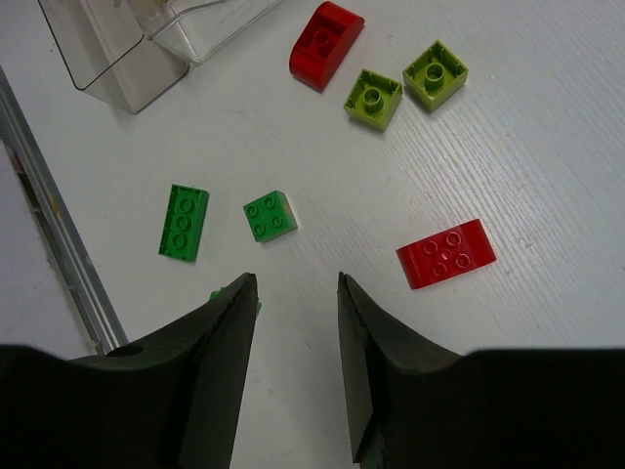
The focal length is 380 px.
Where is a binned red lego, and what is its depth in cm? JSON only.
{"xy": [461, 249], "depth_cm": 26.0}
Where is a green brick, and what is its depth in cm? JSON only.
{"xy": [437, 73], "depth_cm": 27.3}
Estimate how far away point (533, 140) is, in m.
0.264
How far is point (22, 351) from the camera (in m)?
0.036
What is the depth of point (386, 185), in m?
0.293
